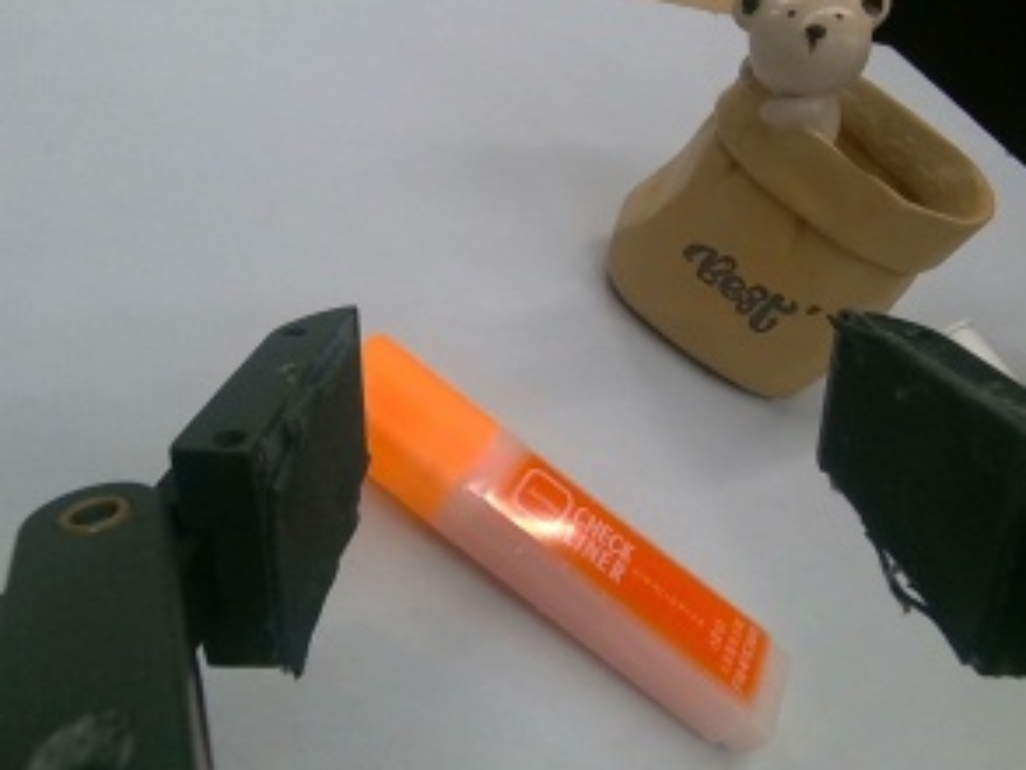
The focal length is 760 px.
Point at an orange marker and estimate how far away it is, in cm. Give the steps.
Pixel: (656, 621)
Edges: (522, 597), (598, 500)
Span in the image = sqrt((598 - 522)**2 + (597 - 500)**2) = 123 px
Physical span ~ 2.6 cm
Distance from the camera = focal length * physical span / span in the image = 760 * 2.6 / 123 = 16.1 cm
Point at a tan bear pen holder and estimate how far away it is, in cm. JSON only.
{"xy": [782, 229], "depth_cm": 19.8}
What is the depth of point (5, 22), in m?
0.218
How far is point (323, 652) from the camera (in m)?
0.139
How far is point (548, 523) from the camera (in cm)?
15.6
